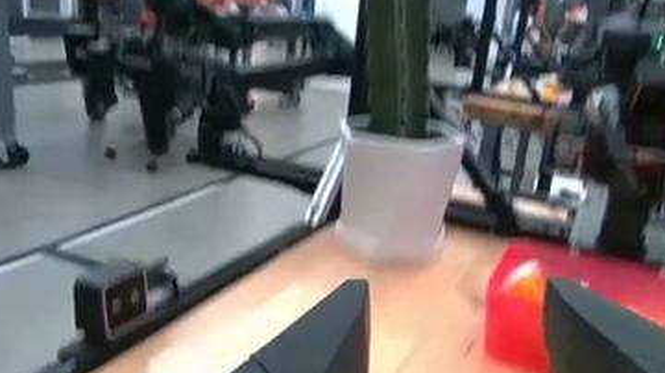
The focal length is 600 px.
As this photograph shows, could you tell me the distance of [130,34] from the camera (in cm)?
79.9

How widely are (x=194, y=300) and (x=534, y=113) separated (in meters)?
1.64

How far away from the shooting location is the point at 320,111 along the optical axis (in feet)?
17.63

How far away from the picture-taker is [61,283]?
2323 mm

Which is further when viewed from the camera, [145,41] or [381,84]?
[145,41]

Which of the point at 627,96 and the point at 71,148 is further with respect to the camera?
the point at 71,148

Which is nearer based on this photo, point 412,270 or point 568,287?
point 568,287

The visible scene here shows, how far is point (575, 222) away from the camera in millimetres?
758

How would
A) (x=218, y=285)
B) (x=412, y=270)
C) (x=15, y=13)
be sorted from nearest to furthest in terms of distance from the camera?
(x=218, y=285) < (x=412, y=270) < (x=15, y=13)

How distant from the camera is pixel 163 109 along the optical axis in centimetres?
83.3

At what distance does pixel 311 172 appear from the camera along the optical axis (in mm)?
893

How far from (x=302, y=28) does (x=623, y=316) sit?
946 mm

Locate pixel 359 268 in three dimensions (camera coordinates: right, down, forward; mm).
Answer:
(31, 88, 634)

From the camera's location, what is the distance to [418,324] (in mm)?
528

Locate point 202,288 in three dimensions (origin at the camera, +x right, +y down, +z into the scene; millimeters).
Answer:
(-117, 95, 560)

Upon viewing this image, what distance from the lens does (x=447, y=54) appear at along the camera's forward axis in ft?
10.08

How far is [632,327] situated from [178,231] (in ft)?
9.47

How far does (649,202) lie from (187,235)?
239.5 cm

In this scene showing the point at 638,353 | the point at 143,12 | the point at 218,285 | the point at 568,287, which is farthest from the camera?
the point at 143,12

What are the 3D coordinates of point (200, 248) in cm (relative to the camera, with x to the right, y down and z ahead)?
(-56.7, 27.5, 269.3)

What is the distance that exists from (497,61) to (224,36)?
5.512ft

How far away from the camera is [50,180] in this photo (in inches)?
133.11

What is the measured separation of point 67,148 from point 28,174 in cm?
54.4
